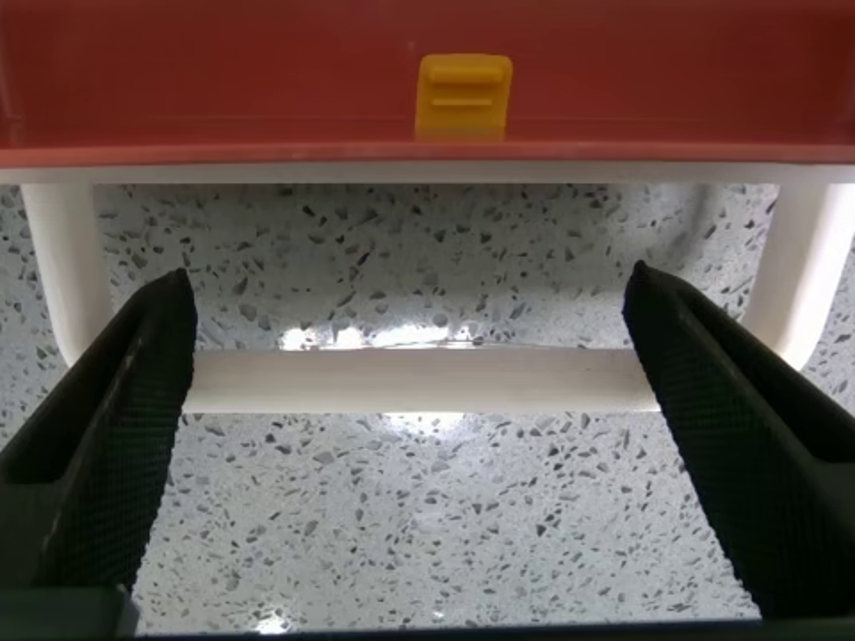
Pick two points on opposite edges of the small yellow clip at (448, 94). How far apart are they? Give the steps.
Physical size ≈ 1.5 cm
Opposite edges: (417, 93), (508, 98)
Size in pixels = √((508 − 417)² + (98 − 93)²) = 91 px
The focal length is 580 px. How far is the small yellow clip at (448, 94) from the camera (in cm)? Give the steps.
Distance = focal length × physical size / size in pixels = 580 × 1.5 / 91 = 9.6 cm
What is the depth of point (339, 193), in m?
0.137
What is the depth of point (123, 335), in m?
0.095
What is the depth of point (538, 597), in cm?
18.4
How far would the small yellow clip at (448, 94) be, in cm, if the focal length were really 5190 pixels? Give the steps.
Distance = focal length × physical size / size in pixels = 5190 × 1.5 / 91 = 85.5 cm
